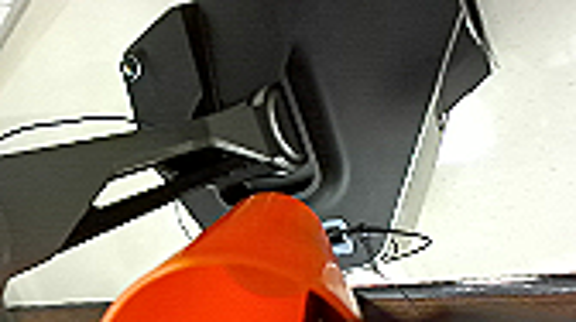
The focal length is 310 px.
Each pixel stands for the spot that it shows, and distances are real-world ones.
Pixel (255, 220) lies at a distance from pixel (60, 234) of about 0.157m.
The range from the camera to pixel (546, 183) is 0.607m.
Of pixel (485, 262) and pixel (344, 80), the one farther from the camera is pixel (485, 262).
